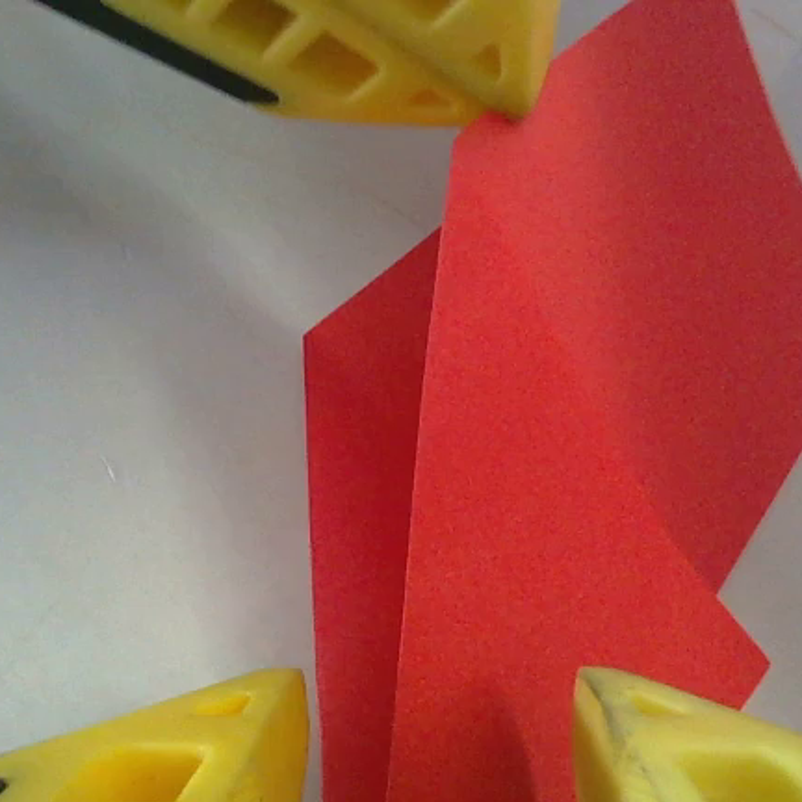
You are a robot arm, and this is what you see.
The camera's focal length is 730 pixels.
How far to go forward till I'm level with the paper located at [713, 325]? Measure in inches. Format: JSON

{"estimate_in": 3.2}

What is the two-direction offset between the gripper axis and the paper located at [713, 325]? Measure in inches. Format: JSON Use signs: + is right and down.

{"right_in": 2.3, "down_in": -1.0}

